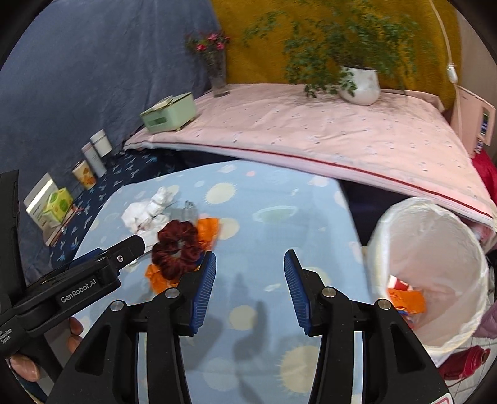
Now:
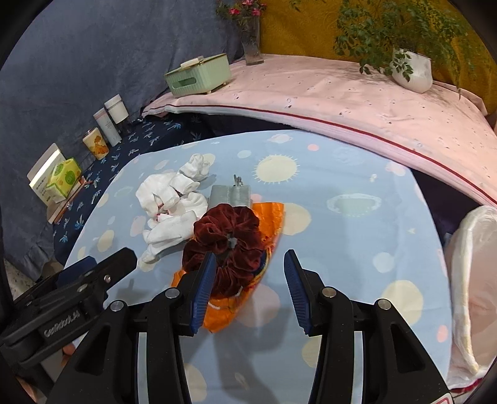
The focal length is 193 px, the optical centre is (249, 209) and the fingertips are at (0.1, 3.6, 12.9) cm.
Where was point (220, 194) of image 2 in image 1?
[175, 214]
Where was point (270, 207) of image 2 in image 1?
[209, 221]
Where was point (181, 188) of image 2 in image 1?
[153, 212]
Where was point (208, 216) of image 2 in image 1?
[165, 227]
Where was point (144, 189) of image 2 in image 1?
[127, 214]
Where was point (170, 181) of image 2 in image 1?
[145, 207]
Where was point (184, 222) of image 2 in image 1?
[153, 234]
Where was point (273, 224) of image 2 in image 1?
[211, 232]
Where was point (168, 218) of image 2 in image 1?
[143, 232]
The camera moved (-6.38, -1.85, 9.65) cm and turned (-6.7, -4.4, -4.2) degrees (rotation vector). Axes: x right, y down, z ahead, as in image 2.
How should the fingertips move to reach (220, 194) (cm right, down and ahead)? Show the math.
Match in image 1: (175, 214)
Lens distortion: too large to triangulate
Depth by eye ≈ 20.6 cm
Right of the camera = (x − centre x) × depth ÷ focal length = (220 − 249) × 20.6 ÷ 193 = -3.1 cm
Down from the camera = (y − centre y) × depth ÷ focal length = (194 − 209) × 20.6 ÷ 193 = -1.6 cm
Offset = (right, down, depth) − fingertips = (-3.1, -1.6, 20.6) − (0.1, 3.6, 12.9) = (-3.2, -5.2, 7.7) cm
Between the fingers? no
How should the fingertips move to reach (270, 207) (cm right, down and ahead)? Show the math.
Match in image 1: (209, 221)
Lens distortion: small
With the camera's turn undone = (209, 221) rotated by (6.7, 4.4, 4.2) degrees = (224, 196)
Parallax in x = 224 − 270 = -46 px
Pixels from centre = 224 − 249 = -25 px
Depth = (focal length × move right − pixels from centre × move ahead) ÷ parallax = (193 × (-6.38) − (-25) × 9.65) ÷ (-46) = (-1231.34 − (-241.25)) ÷ (-46) = -990.09 ÷ (-46) = 21.5 cm
Right of the camera = (x − centre x) × depth ÷ focal length = (270 − 249) × 21.5 ÷ 193 = 2.3 cm
Down from the camera = (y − centre y) × depth ÷ focal length = (207 − 209) × 21.5 ÷ 193 = -0.2 cm
Offset = (right, down, depth) − fingertips = (2.3, -0.2, 21.5) − (0.1, 3.6, 12.9) = (2.2, -3.8, 8.6) cm
Between the fingers? no
